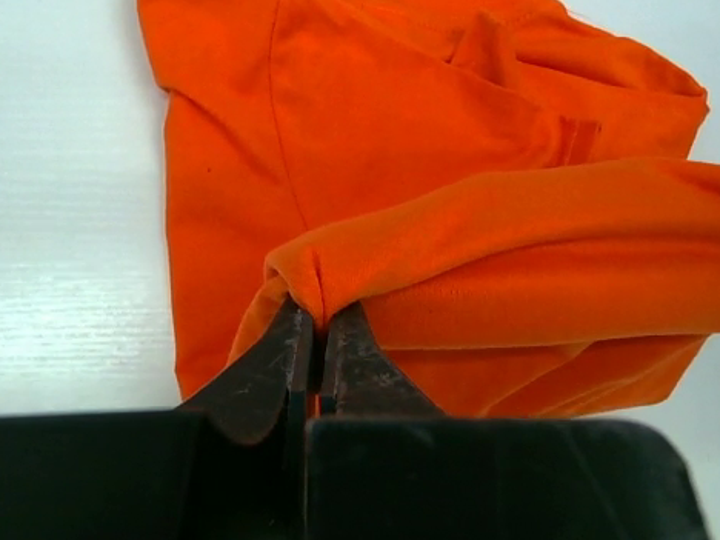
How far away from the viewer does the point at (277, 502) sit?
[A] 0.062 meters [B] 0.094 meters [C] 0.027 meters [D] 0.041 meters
A

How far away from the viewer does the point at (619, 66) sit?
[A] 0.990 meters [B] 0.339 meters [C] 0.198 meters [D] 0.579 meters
B

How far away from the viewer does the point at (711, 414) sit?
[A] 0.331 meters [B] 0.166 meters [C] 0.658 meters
A

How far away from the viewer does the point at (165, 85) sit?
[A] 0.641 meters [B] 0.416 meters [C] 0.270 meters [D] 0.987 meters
C

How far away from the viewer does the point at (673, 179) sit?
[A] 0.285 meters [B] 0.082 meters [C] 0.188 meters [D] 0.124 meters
C

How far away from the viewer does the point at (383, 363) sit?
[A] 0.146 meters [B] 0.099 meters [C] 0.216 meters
B

